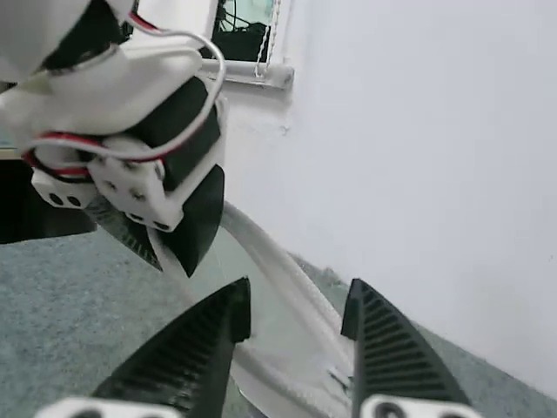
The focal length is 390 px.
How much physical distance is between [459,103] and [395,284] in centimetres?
22.2

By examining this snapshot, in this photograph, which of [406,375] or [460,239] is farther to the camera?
[460,239]

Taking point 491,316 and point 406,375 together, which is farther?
point 491,316

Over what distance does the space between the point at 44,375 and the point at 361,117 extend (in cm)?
42.5

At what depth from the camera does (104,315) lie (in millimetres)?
385

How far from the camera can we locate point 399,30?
0.46m

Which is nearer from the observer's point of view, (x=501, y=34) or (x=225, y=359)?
(x=225, y=359)

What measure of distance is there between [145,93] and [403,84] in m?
0.41

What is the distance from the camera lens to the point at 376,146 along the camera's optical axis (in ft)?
1.61

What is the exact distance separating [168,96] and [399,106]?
40.5 cm

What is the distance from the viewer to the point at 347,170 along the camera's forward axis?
0.52 meters

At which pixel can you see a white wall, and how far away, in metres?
[435,157], 0.439 metres

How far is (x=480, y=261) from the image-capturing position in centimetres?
41.5

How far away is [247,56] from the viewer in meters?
0.66

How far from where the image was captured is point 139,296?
41.9 centimetres

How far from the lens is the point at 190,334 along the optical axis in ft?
0.31

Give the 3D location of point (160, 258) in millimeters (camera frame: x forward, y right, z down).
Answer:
(144, -46, 18)

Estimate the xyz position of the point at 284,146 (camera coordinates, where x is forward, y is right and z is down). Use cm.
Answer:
(59.9, -0.5, -9.6)
